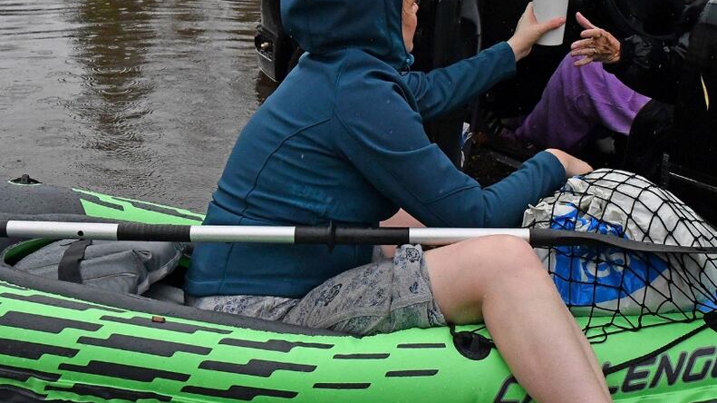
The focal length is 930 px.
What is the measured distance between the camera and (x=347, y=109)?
2.58m

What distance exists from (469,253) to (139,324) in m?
1.00

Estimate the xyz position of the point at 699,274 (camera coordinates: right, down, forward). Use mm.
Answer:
(1066, 229, 2940)

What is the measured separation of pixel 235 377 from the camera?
266cm

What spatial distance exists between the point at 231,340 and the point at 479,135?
8.60 ft

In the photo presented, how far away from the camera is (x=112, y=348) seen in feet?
8.78

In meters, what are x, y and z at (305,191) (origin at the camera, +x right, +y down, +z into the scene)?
(-0.16, -0.03, 2.73)

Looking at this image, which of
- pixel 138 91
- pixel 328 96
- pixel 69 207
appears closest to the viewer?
pixel 328 96

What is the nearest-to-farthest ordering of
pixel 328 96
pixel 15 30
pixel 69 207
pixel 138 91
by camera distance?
pixel 328 96 < pixel 69 207 < pixel 138 91 < pixel 15 30

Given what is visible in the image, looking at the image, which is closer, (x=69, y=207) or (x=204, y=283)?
(x=204, y=283)

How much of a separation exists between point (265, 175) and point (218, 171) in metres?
2.58

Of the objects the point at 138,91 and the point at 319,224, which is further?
the point at 138,91

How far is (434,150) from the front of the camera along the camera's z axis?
103 inches

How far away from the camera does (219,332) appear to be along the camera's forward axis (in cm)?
272

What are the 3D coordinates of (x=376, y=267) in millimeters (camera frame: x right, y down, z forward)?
(54, 197, 2774)

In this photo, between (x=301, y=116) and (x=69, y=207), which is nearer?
(x=301, y=116)

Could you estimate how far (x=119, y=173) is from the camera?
17.0 ft

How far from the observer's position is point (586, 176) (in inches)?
119

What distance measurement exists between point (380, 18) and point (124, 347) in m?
1.19

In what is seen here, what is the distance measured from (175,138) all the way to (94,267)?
2829 mm

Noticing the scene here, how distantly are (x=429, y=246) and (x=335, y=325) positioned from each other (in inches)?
16.3

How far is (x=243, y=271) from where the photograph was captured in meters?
2.86

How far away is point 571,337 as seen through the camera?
2570mm
